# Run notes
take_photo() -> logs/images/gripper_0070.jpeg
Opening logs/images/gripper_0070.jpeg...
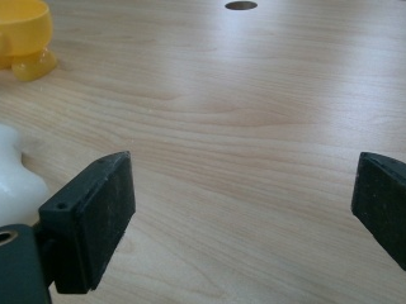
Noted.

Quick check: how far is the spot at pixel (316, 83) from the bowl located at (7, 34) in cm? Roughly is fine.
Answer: 27
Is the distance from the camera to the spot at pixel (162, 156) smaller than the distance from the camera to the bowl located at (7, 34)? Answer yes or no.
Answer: yes
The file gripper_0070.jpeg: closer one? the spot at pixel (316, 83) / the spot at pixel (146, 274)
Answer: spot at pixel (146, 274)
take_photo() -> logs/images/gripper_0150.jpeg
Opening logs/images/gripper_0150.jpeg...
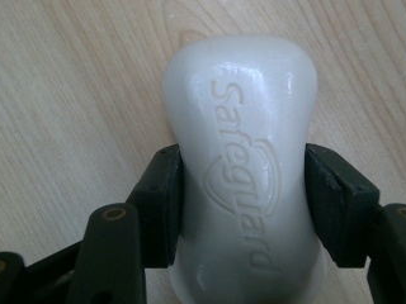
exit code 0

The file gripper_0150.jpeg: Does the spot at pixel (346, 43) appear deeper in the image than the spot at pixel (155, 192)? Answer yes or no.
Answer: yes
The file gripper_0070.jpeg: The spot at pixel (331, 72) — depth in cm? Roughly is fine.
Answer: 24
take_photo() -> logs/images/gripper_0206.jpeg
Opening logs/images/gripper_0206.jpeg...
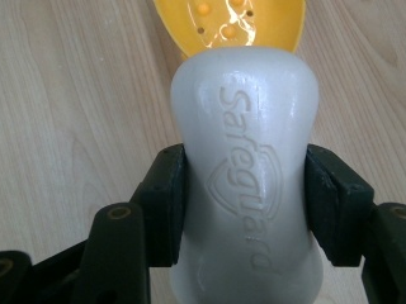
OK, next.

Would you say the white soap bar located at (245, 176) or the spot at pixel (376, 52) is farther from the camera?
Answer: spot at pixel (376, 52)
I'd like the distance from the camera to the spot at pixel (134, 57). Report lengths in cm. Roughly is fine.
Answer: 19
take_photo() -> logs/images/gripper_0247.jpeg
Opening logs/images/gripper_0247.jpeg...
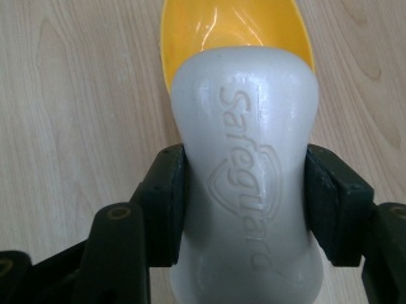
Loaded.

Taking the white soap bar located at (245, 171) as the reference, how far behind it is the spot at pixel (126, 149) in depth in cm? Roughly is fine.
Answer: 11
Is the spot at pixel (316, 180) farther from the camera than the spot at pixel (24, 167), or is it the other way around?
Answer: spot at pixel (24, 167)
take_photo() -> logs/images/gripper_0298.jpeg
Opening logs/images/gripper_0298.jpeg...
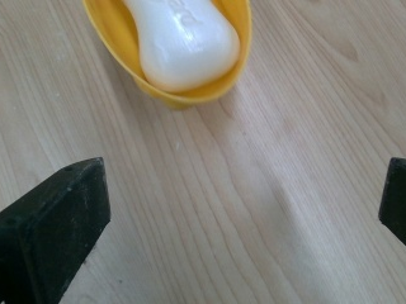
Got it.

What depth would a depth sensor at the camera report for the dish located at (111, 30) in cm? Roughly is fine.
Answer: 15
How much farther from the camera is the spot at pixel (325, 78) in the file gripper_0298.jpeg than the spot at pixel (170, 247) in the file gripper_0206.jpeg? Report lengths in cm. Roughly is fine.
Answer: 10
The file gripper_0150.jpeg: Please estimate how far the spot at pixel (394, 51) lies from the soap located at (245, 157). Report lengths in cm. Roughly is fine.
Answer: 8
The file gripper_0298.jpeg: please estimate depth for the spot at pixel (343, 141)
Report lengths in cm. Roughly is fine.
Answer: 17
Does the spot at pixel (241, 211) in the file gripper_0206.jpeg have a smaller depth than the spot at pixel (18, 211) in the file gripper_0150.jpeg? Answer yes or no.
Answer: yes
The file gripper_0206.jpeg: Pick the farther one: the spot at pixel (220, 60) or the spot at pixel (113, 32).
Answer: spot at pixel (113, 32)
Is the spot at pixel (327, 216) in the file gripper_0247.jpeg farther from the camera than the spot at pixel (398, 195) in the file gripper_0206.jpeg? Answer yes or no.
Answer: no
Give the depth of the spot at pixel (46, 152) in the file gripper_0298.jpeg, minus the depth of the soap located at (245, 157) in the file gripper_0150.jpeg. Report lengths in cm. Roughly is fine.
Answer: 11
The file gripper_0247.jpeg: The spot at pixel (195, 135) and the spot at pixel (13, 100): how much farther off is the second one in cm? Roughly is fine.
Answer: 12
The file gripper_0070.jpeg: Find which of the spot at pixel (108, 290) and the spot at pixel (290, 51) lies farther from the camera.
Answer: spot at pixel (290, 51)
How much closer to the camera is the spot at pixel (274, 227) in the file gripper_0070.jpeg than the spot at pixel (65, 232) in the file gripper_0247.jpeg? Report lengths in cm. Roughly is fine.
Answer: 6
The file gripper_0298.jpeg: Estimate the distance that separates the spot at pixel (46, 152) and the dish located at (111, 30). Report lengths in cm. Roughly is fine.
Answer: 9
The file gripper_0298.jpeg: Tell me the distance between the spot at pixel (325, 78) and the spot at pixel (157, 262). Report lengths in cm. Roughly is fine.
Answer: 16
